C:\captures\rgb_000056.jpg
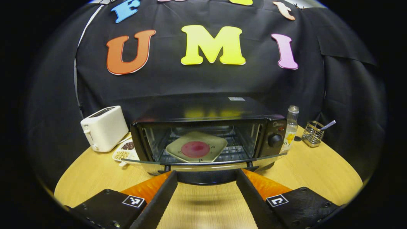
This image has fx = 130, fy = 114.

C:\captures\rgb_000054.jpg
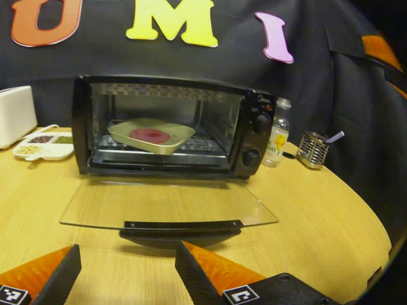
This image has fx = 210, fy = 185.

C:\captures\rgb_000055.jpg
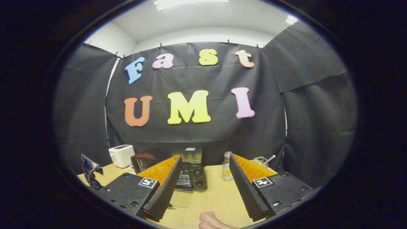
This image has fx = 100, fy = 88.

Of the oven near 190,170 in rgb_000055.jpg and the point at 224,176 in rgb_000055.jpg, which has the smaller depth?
The oven near 190,170 in rgb_000055.jpg
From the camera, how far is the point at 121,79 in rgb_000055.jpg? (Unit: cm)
72.5cm
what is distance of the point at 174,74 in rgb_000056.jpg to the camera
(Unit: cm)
54.2cm
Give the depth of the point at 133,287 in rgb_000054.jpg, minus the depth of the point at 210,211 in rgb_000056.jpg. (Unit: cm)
-3.6cm
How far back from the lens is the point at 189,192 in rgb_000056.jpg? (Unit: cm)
23.5cm
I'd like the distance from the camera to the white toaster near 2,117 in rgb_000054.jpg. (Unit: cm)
27.7cm
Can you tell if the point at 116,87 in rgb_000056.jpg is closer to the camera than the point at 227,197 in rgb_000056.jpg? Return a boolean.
False
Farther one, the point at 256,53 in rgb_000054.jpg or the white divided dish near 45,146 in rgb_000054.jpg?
The point at 256,53 in rgb_000054.jpg
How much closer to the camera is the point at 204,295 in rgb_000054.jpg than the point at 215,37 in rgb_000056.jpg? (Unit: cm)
43.1cm
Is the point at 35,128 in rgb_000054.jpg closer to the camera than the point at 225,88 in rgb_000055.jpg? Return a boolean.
True
